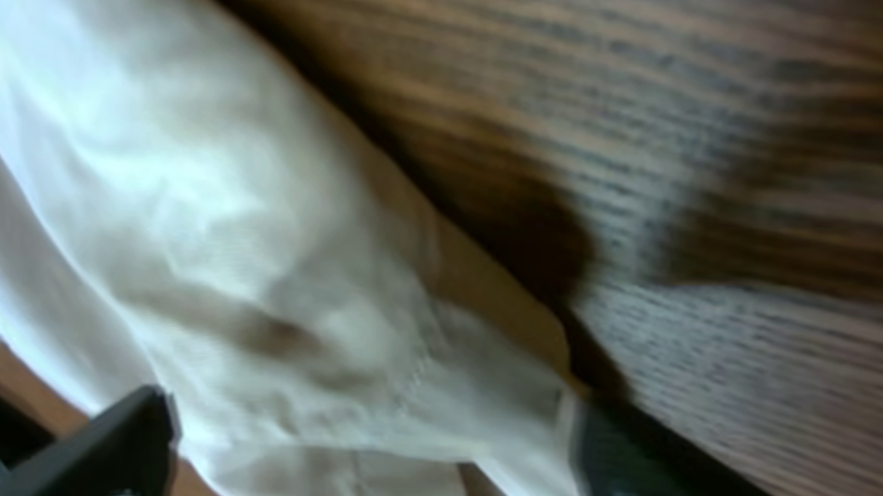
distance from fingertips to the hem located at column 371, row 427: 2.3 cm
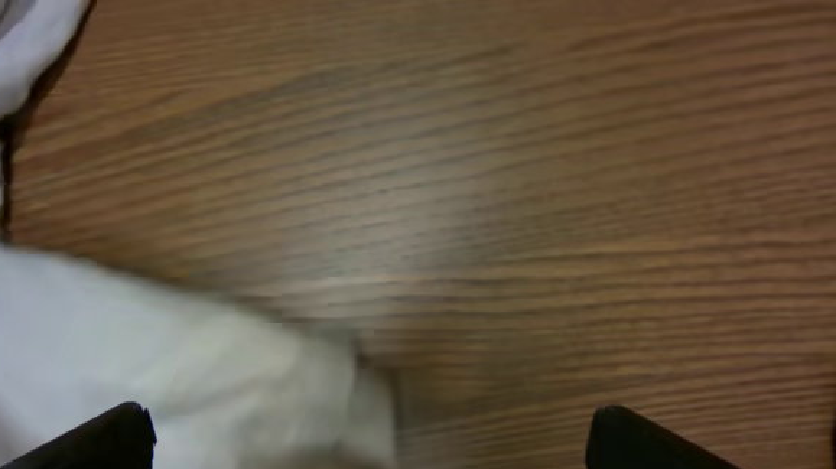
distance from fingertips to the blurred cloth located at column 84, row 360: 23.9 cm
